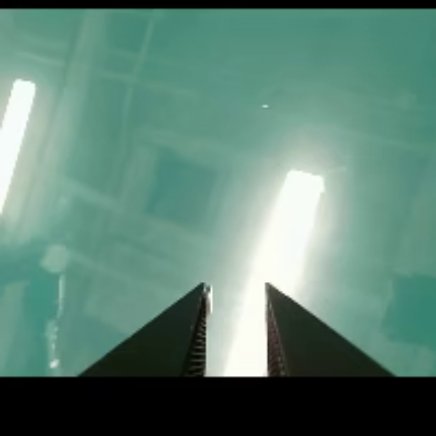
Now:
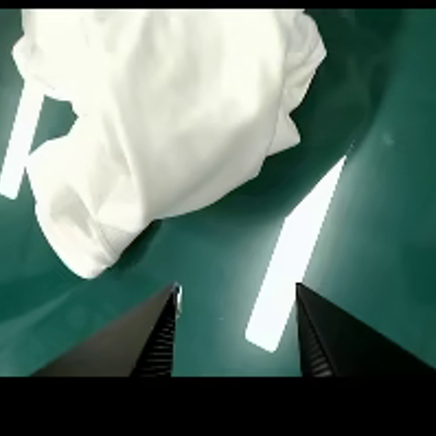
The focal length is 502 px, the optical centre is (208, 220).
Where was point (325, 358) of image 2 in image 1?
on the gripper
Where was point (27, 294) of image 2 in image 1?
out of view
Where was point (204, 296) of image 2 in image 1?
hidden
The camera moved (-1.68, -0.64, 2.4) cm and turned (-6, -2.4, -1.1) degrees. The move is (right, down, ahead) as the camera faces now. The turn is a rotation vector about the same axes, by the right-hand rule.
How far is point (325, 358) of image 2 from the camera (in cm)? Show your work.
Match in image 1: it moves with the camera, so can't triangulate
Depth ≈ 13.5 cm
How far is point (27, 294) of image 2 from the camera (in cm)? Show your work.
Match in image 1: out of view, so can't triangulate
Depth ≈ 44.0 cm
